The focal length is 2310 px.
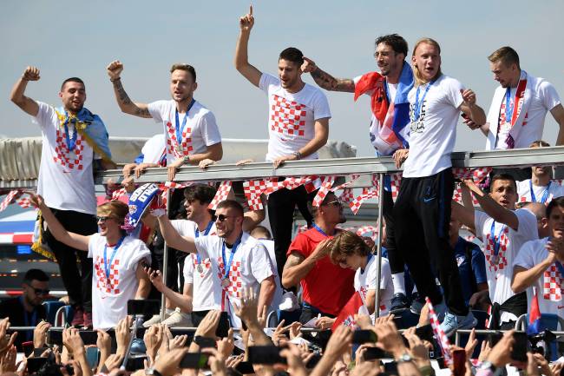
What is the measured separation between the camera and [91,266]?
21.0 m

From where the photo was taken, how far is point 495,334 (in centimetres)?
1337

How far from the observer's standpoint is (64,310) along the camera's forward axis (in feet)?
68.8

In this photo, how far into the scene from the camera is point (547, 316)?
54.4ft

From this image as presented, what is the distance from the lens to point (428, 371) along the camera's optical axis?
1125cm

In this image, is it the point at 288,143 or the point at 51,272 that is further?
the point at 51,272

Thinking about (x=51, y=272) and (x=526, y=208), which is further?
(x=51, y=272)

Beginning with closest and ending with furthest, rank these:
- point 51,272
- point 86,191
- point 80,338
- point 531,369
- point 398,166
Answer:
point 531,369
point 80,338
point 398,166
point 86,191
point 51,272

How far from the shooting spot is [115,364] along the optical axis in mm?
13711

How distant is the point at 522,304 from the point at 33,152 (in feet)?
55.1

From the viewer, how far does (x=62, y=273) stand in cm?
2153

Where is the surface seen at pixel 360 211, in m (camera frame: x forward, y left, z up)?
(31.83, -1.08, -0.32)

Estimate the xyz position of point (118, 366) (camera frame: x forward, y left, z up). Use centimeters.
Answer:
(1381, 98, -107)

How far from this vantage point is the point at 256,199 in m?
20.0

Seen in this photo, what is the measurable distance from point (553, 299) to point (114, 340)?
3594mm

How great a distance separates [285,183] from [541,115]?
7.32 feet

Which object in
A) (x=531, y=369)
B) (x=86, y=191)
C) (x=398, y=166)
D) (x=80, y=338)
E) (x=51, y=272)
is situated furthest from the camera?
(x=51, y=272)

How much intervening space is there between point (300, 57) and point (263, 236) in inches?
82.7

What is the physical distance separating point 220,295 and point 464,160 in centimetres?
308

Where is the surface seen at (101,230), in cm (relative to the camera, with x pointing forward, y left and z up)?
(2031, 159, -37)

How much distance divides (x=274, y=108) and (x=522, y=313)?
374 centimetres

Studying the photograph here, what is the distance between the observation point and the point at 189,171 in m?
20.1

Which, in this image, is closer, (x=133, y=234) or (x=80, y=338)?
(x=80, y=338)
